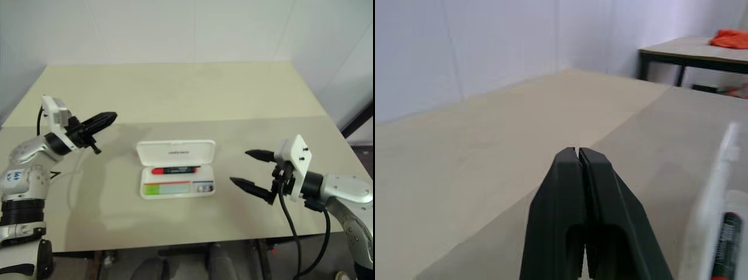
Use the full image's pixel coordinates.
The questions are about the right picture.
Estimate depth: the spot at pixel (673,167).
34.6 centimetres
I need the actual distance from the spot at pixel (557,67) to the spot at pixel (552,22), not the on-screen one.
16.1 centimetres
Tell me the distance from the camera to the spot at pixel (400,154).
37.7 centimetres
Distance of the spot at pixel (400,154) relative to the spot at pixel (673,167)?
43.8 centimetres
